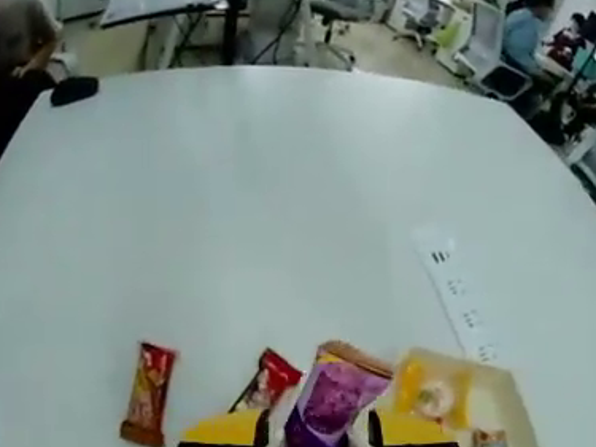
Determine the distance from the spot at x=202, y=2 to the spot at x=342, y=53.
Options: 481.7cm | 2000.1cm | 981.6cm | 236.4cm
236.4cm

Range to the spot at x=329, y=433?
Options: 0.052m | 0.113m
0.113m

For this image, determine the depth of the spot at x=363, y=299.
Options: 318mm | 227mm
318mm

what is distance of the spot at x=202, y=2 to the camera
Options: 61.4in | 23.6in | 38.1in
23.6in

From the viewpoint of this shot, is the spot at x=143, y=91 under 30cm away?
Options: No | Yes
No

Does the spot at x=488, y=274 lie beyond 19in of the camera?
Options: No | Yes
No

